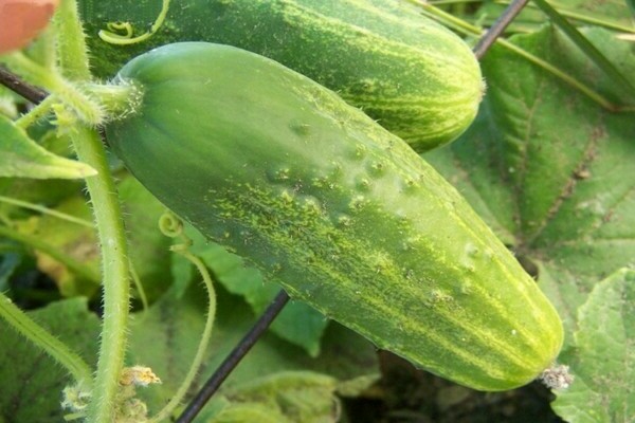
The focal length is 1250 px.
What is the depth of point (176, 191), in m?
0.30
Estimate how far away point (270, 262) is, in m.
0.31
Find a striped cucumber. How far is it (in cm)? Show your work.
Location: (331, 210)
Opposite edges: (125, 68), (547, 363)
Apparent size = √((547 − 125)² + (363 − 68)²) = 515 px
Actual size ≈ 12.5 cm
Distance from the camera = focal length × actual size ÷ apparent size = 1250 × 12.5 ÷ 515 = 30.3 cm
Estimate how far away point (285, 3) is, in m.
0.33
